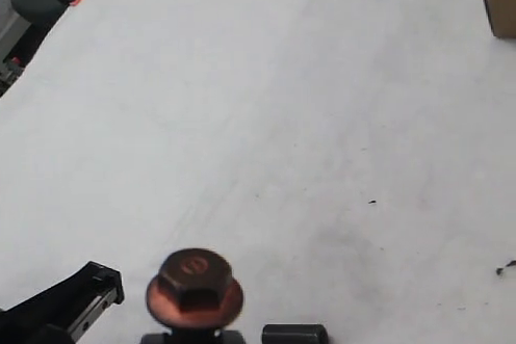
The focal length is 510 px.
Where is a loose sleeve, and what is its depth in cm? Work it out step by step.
Location: (295, 340)
Edge pixels: (261, 341), (329, 341)
Size in pixels = 329 - 261 = 68 px
Actual size ≈ 3.7 cm
Depth = focal length · actual size / size in pixels = 510 · 3.7 / 68 = 27.8 cm
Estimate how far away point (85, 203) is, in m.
0.47
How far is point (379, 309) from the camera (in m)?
0.28
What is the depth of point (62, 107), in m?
0.57
